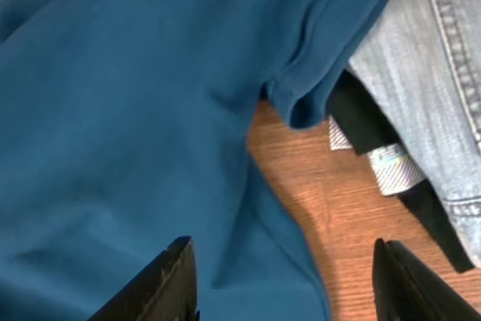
How far is the blue cloth at (58,97) from my fingertips? No need to be exact. Write numbers in words.
Twenty-five centimetres
